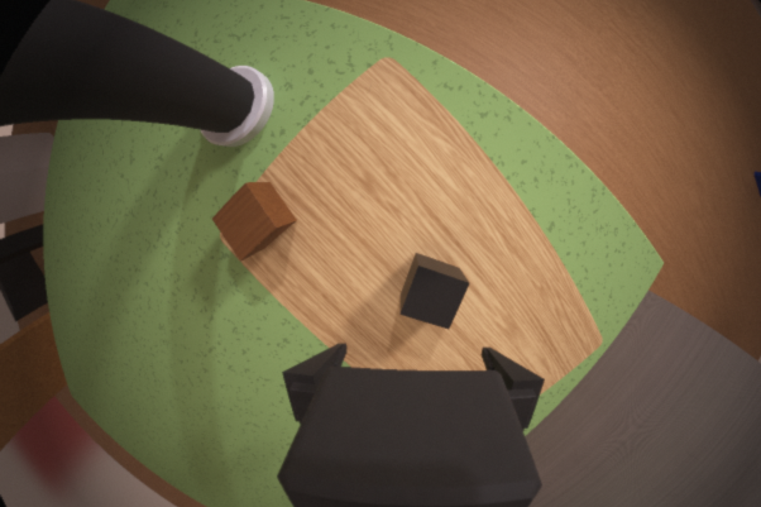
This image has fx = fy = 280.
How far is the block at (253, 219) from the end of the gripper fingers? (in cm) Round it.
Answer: Straight-line range from the fingertips to the block at (253, 219): 18 cm.
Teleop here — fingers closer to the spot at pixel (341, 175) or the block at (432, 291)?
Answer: Given the spot at pixel (341, 175) and the block at (432, 291), the closer one to the gripper is the block at (432, 291).
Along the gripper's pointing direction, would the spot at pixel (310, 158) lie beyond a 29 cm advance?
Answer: No
